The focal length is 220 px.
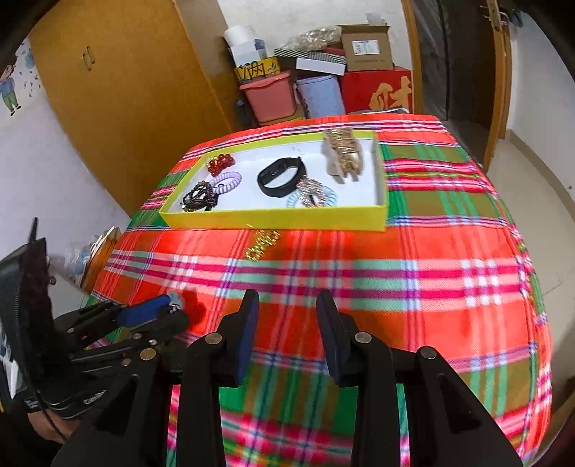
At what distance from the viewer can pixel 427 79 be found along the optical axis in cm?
101.6

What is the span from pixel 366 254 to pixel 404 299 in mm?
53

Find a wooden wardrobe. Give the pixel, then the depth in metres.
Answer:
(126, 90), 0.511 metres

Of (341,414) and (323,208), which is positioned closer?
(341,414)

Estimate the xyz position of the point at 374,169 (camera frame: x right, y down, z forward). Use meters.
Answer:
(0.111, -0.089, 0.251)

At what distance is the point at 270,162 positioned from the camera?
12.69 inches

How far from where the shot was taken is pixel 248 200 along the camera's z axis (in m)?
0.275

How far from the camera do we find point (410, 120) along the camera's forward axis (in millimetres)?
315

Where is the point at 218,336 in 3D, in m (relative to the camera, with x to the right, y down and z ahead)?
(-0.026, 0.037, 0.078)

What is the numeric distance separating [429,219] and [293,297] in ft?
0.500

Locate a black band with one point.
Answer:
(281, 176)

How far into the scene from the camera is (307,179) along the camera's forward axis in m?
0.243

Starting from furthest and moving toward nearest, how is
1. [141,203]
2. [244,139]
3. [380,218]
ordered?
[141,203]
[244,139]
[380,218]

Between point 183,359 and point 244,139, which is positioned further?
point 244,139

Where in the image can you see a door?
(464, 61)

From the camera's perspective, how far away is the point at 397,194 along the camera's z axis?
0.218m

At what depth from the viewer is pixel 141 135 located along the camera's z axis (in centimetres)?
68.1

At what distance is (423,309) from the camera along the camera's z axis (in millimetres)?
140

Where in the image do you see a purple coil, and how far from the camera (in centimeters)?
[227, 181], 32.2 centimeters

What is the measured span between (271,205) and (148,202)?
11.23 inches

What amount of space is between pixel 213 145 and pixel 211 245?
1.037 ft
